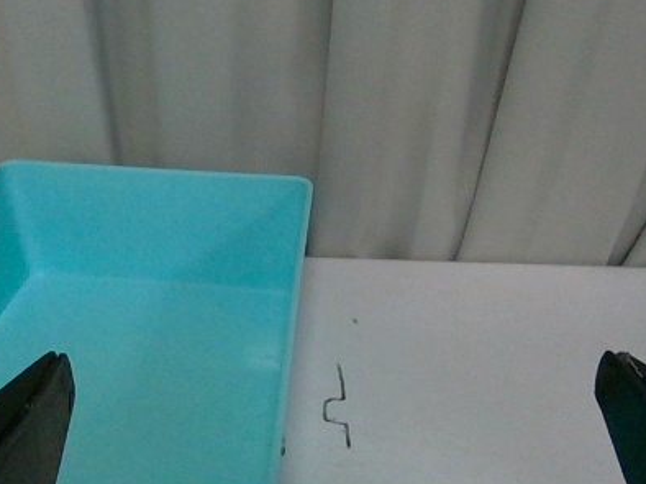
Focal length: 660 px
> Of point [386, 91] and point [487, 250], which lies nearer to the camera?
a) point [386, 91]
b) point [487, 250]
a) point [386, 91]
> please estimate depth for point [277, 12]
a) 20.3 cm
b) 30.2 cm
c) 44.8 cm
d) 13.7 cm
c) 44.8 cm
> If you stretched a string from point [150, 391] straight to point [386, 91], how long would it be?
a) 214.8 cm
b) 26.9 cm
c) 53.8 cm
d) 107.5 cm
b) 26.9 cm
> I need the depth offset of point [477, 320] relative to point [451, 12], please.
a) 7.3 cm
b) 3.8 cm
a) 7.3 cm
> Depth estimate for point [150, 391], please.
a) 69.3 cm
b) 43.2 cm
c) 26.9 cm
b) 43.2 cm
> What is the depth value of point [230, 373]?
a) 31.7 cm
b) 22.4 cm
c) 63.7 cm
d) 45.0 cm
d) 45.0 cm
